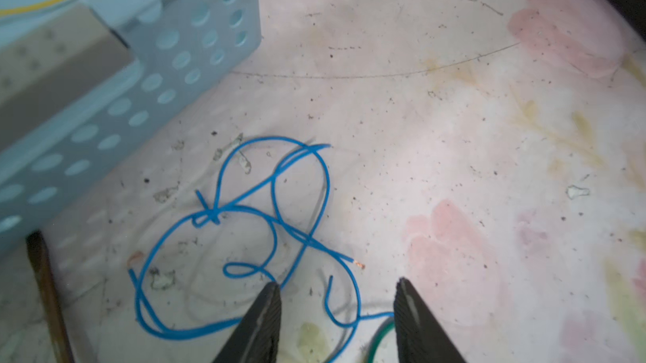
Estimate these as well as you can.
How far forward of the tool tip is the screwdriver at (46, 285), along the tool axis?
1.6 centimeters

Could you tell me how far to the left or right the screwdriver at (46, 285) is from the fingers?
left 12.8 centimeters

